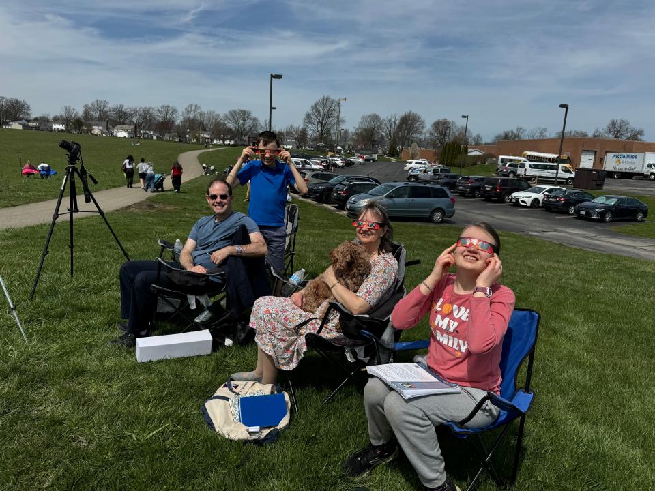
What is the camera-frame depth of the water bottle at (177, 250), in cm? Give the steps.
Edges: (179, 239), (175, 260)
Actual size across the view: about 21.9 cm
Apparent size = sqrt((179 - 175)^2 + (260 - 239)^2) = 21 px
Focal length: about 450 px
Depth = focal length * actual size / apparent size = 450 * 21.9 / 21 = 469.3 cm
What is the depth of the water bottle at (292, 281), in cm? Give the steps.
Edges: (281, 295), (305, 271)
Actual size across the view: about 30.5 cm
Apparent size = sqrt((305 - 281)^2 + (295 - 271)^2) = 34 px
Depth = focal length * actual size / apparent size = 450 * 30.5 / 34 = 403.7 cm
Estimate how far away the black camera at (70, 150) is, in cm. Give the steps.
Edges: (72, 141), (72, 162)
Actual size across the view: about 24.6 cm
Apparent size = 162 - 141 = 21 px
Depth = focal length * actual size / apparent size = 450 * 24.6 / 21 = 527.1 cm
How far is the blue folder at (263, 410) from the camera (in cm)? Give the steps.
Edges: (238, 409), (288, 409)
Actual size across the view: about 32.2 cm
Apparent size = 288 - 238 = 50 px
Depth = focal length * actual size / apparent size = 450 * 32.2 / 50 = 289.8 cm
